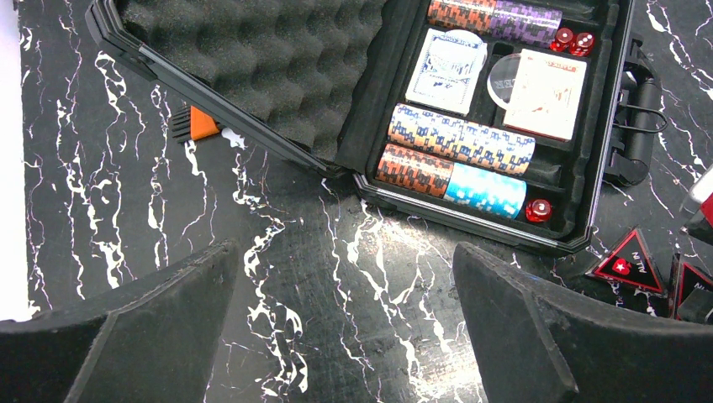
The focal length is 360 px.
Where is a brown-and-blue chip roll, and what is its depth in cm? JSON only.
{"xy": [463, 178], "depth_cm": 33.3}
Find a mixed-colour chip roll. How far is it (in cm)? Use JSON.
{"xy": [462, 138], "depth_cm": 34.4}
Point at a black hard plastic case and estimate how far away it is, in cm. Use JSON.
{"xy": [471, 220], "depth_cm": 32.4}
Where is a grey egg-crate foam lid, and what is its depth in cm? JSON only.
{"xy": [278, 68], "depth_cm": 29.4}
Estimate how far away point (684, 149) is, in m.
0.369
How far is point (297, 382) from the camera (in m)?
0.345
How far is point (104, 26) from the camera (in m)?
0.201
